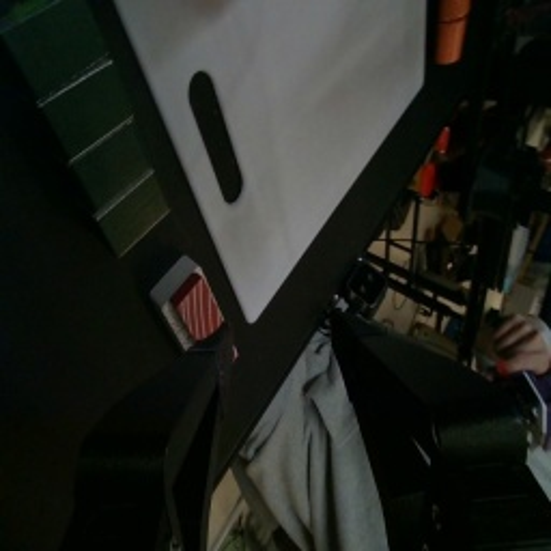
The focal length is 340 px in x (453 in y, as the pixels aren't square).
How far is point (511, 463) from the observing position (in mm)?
72

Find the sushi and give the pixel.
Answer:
(192, 304)

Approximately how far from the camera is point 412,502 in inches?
3.91

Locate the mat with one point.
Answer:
[280, 130]

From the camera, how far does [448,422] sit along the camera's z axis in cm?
7.2

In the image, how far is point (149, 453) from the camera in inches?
2.76

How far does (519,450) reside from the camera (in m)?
0.072
